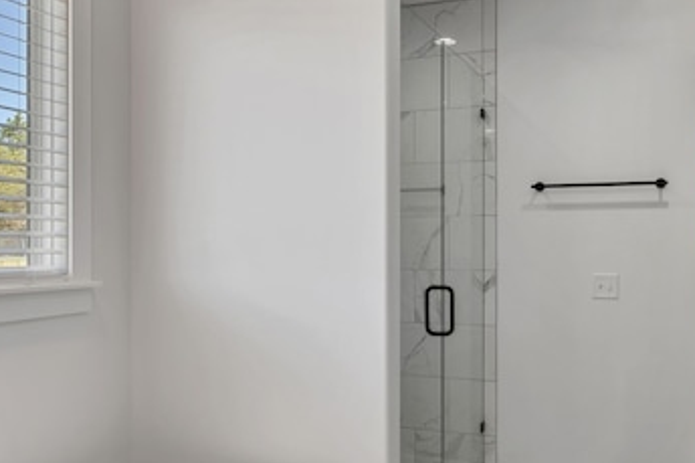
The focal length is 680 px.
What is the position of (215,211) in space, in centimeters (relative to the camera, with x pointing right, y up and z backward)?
(-45, 7, -241)

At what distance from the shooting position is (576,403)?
3.33 meters

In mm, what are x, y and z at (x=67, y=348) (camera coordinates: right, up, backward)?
(-913, -386, -2317)

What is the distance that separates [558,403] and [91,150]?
8.01 feet

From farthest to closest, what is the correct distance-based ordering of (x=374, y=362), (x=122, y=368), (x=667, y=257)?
(x=667, y=257) → (x=122, y=368) → (x=374, y=362)

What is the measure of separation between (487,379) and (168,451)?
5.66 ft

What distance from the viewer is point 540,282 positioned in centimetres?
341

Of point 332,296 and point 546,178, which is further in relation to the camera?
point 546,178

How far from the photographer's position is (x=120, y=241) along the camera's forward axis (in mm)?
2539

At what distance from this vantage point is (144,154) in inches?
101

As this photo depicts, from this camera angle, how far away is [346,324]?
218 centimetres

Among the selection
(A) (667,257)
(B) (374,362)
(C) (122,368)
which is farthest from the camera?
(A) (667,257)

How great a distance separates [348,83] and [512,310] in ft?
5.88

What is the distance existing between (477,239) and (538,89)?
82 centimetres

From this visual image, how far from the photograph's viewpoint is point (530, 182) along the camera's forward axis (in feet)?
11.3

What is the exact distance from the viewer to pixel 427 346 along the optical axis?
10.2 feet

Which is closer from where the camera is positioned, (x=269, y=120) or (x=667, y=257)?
(x=269, y=120)

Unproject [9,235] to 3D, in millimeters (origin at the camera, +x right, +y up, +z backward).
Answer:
(-1010, -13, -2132)

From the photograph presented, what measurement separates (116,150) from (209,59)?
0.47m

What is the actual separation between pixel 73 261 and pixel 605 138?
2419 mm

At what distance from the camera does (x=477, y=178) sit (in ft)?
11.4

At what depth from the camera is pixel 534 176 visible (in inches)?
135
